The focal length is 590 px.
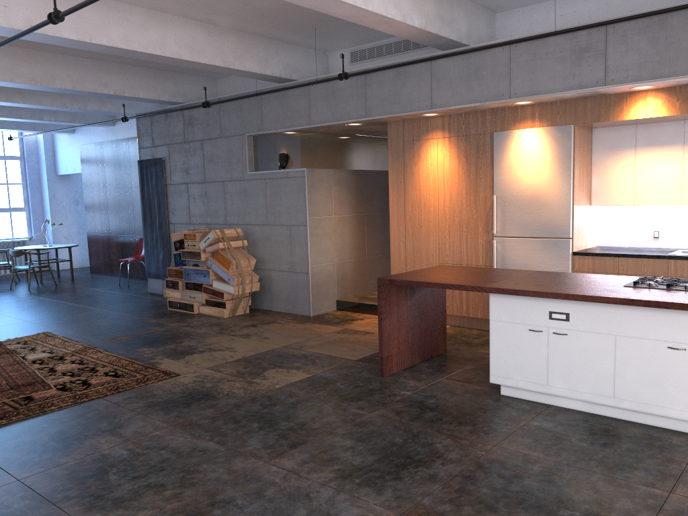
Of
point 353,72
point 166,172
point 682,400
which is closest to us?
point 682,400

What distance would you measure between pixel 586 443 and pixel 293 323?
16.1ft

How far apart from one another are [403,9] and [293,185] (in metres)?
3.32

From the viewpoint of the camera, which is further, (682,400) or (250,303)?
(250,303)

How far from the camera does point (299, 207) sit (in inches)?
339

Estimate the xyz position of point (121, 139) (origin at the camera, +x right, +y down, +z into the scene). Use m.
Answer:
(-5.56, -2.95, 13.36)

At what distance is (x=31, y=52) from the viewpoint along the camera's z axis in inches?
339

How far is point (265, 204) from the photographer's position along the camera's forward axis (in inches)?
357

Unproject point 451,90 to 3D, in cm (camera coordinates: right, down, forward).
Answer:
(95, -208, 685)

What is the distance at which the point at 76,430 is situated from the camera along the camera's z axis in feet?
15.1

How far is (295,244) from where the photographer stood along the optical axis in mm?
8768

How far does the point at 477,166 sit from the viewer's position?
7.30m

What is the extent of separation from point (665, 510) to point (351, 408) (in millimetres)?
2422

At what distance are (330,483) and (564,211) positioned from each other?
170 inches

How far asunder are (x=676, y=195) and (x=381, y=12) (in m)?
3.68

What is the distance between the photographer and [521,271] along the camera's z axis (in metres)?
5.81

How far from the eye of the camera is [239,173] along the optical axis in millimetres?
9375

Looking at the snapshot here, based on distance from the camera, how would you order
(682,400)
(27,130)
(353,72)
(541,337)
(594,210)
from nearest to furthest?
(682,400) < (541,337) < (594,210) < (353,72) < (27,130)

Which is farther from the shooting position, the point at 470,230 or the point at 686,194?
the point at 470,230

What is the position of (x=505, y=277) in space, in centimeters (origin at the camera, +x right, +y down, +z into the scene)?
(124, 6, 543)

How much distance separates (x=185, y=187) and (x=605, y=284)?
7.64 metres

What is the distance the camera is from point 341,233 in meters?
9.14
